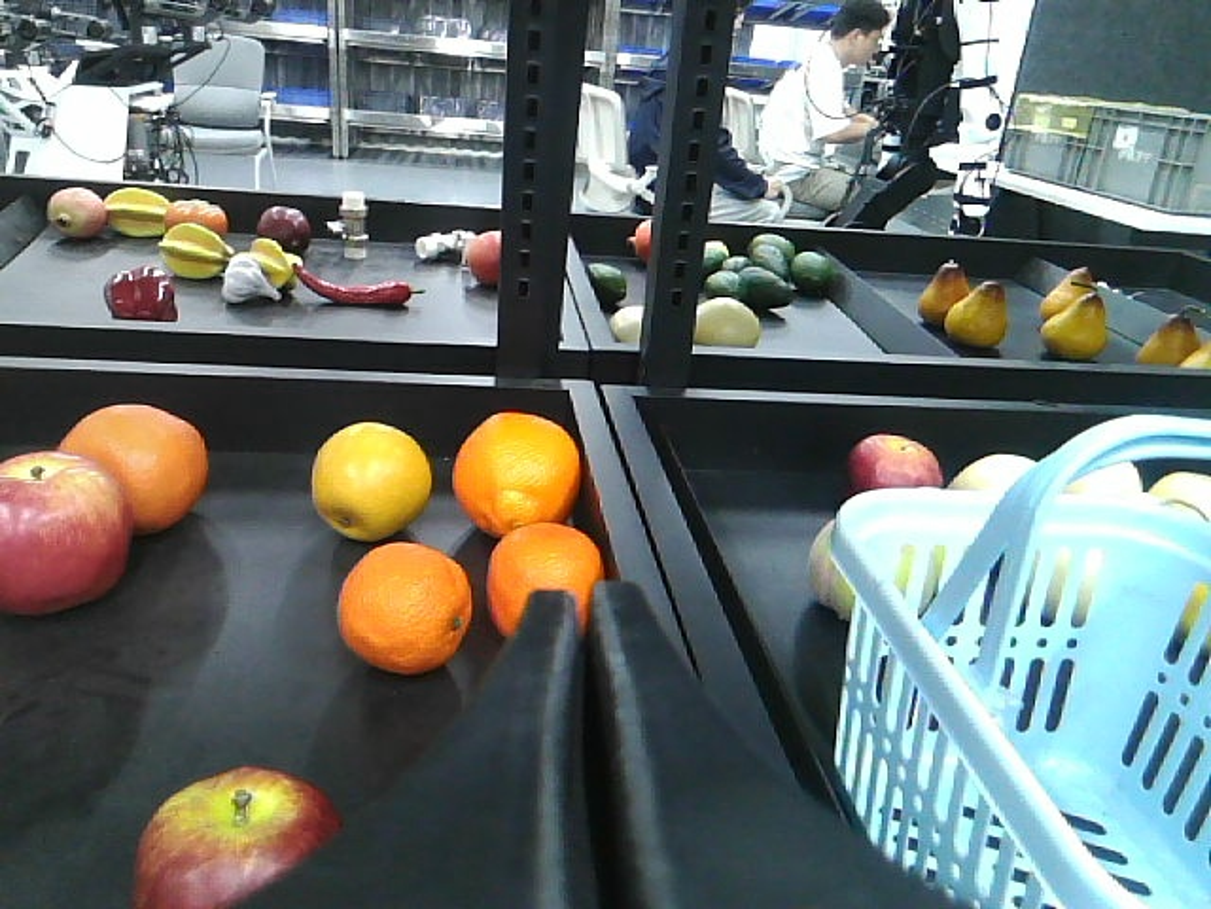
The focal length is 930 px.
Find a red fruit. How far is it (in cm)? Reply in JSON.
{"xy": [481, 256], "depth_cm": 131.6}
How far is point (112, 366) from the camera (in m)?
0.770
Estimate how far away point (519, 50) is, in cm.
72.5
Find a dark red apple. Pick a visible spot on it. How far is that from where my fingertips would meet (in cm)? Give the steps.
Where the fingertips would meet: at (583, 649), depth: about 12.0 cm
Dark red apple: at (65, 512), depth: about 53.9 cm
Ahead = object depth - fingertip depth = 53.9 - 12.0 = 41.9 cm
Right of the fingertips: about -29.5 cm
Down from the fingertips: about 2.5 cm
Total distance = sqrt(ahead^2 + right^2 + down^2) = sqrt(41.9^2 + (-29.5)^2 + 2.5^2) = 51.3 cm
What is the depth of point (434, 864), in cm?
6.2
